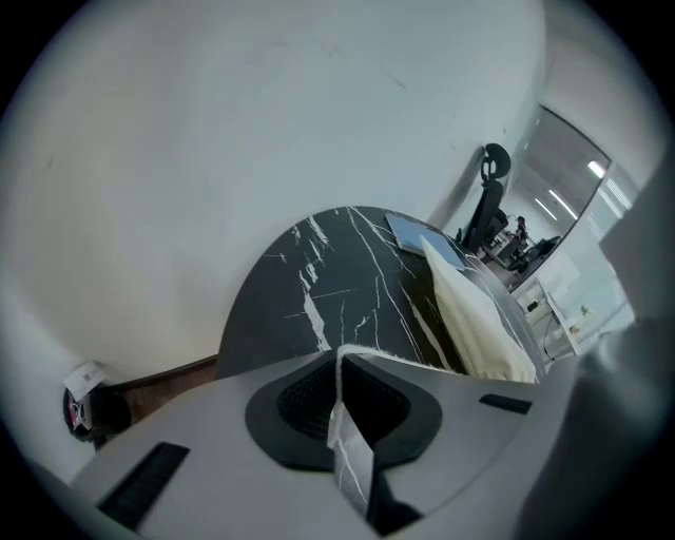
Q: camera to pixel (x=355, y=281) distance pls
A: about 22cm
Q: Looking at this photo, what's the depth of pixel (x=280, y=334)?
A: about 14cm
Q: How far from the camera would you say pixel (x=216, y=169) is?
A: about 16cm
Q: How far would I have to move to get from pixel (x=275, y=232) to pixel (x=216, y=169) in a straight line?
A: about 16cm
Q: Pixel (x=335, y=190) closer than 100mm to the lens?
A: no
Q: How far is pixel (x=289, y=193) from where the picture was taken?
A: about 26cm
